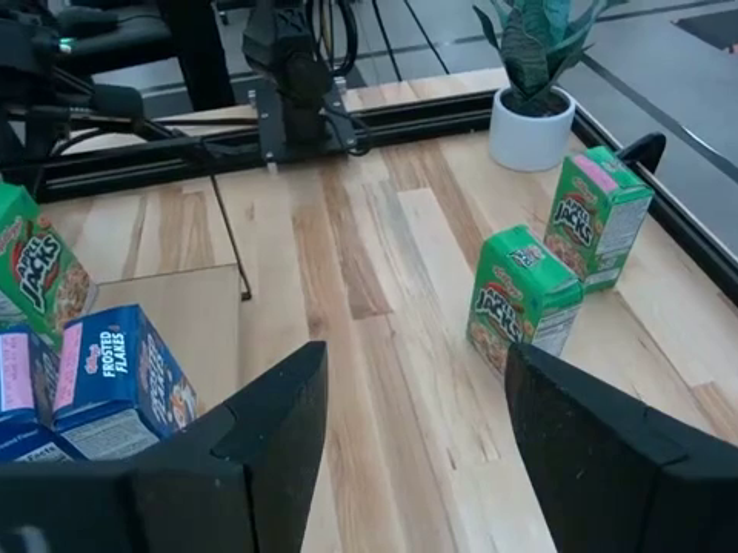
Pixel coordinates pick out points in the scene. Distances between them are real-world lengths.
How far would I have to move to get from the point at (x=300, y=478) to the point at (x=534, y=225) in a straight line? No need to be exact. Write numbers in words.

Five hundred forty millimetres

How long would a straight line from the point at (x=435, y=102) to the point at (x=392, y=400) be? No need to be exact. Write numbers in words.

Five hundred one millimetres

Which is nearer to us in this shot, the point at (x=435, y=102) or the point at (x=534, y=225)?

The point at (x=534, y=225)

What's the z-distance of the point at (x=320, y=303) from the camera? No need to be exact. Write numbers in words.

Five hundred eleven millimetres

Distance from camera: which is greater, the point at (x=392, y=400) or the point at (x=417, y=57)?

The point at (x=417, y=57)

Can you tell me which is farther away, the point at (x=695, y=332) or the point at (x=300, y=478)?

The point at (x=695, y=332)

Please estimate how far the point at (x=320, y=303) lies from the point at (x=695, y=332). No need to be exact. Write numbers in words.

Three hundred fifty-seven millimetres

